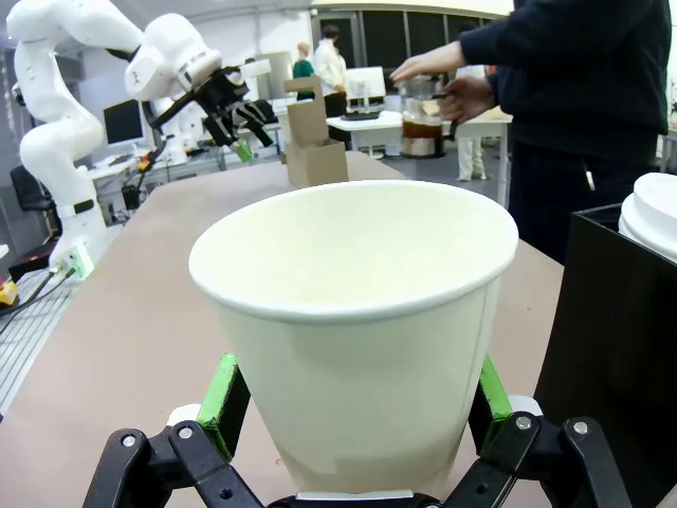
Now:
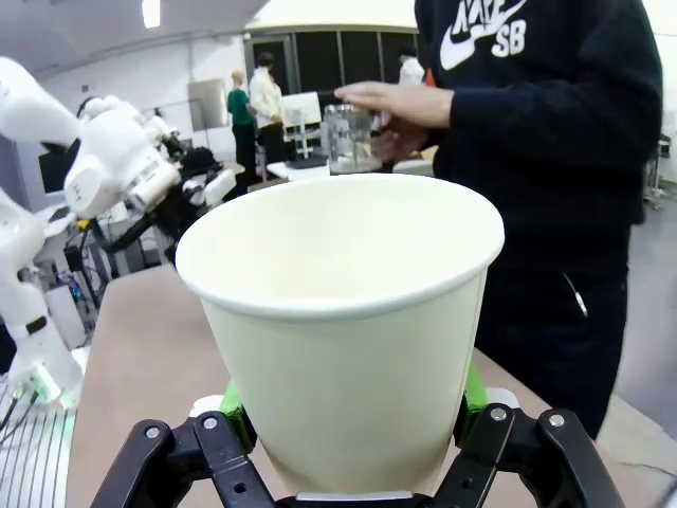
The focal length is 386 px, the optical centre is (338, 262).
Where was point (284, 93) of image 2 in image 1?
[349, 66]
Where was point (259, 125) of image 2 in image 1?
[323, 93]
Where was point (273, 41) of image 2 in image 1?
[340, 18]
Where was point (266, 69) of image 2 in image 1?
[330, 41]
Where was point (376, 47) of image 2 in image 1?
[442, 28]
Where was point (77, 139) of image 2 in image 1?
[139, 45]
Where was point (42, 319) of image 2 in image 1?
[90, 201]
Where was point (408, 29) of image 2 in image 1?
[475, 12]
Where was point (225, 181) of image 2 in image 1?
[261, 64]
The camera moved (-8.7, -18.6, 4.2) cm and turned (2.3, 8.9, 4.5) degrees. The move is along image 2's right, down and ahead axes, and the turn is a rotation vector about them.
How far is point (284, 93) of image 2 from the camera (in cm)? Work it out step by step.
Match in image 1: (349, 66)
Lens distortion: too large to triangulate
Estimated depth ≈ 609.3 cm
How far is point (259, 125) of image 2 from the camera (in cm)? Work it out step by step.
Match in image 1: (323, 93)
Lens distortion: too large to triangulate
Estimated depth ≈ 421.6 cm
